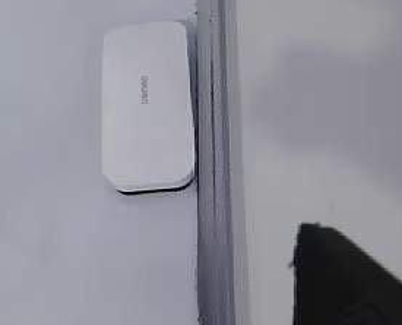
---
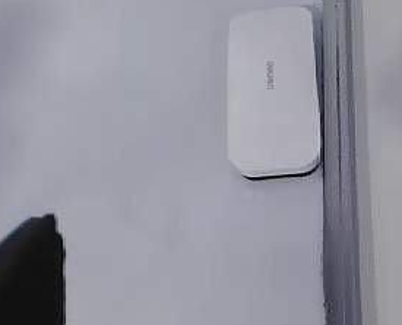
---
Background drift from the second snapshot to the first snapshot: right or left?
Left.

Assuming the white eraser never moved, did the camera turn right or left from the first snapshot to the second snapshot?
Left.

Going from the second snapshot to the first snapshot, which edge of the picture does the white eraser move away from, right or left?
Right.

